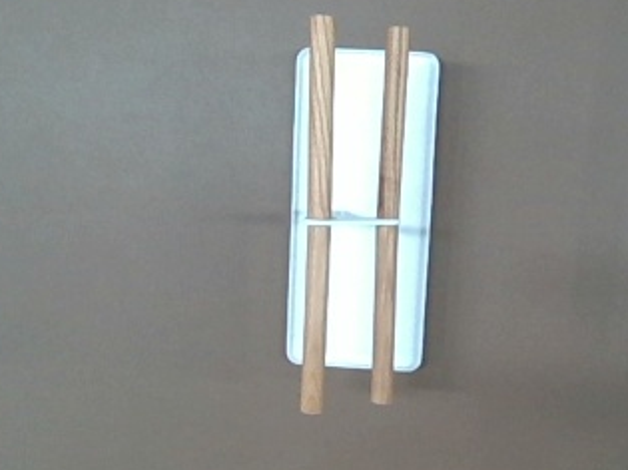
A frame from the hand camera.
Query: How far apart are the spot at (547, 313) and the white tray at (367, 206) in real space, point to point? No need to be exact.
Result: 0.17 meters
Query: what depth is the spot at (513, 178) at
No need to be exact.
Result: 0.58 meters
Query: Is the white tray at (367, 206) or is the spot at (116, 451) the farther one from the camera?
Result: the spot at (116, 451)
